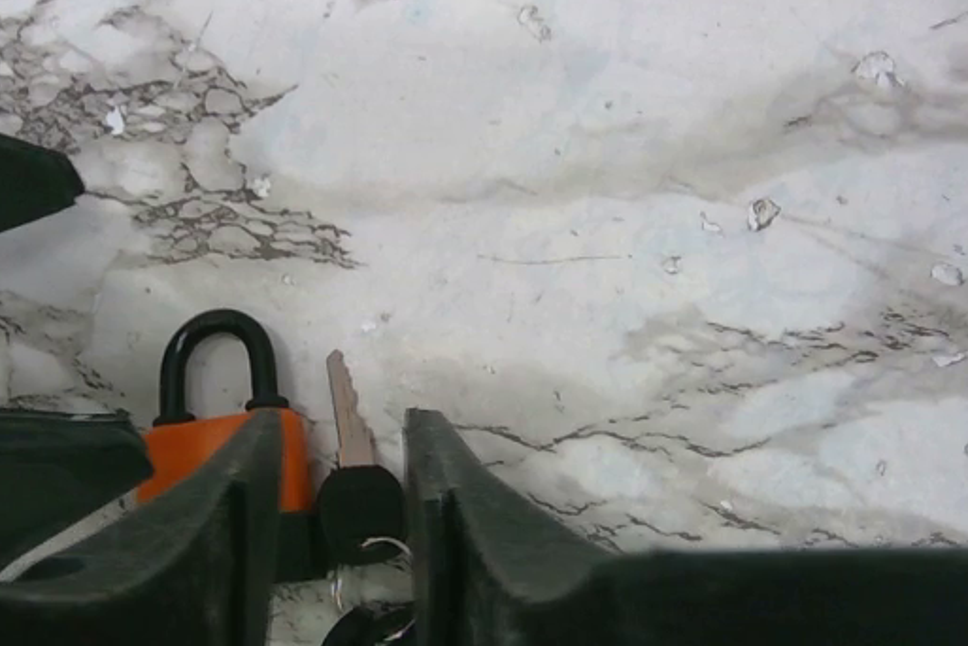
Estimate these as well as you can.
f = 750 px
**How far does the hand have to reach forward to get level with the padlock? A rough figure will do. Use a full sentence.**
Moving straight along its axis, the tool tip reaches the level of the padlock after 15 mm.

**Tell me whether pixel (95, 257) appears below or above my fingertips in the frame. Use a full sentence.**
Pixel (95, 257) appears above the fingertips in the frame.

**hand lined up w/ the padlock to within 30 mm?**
Nope.

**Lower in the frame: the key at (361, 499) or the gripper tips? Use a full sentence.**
In the frame, the key at (361, 499) appears lower than the gripper tips.

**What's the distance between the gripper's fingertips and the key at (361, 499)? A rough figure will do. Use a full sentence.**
The distance separating the key at (361, 499) from the fingertips is 36 mm.

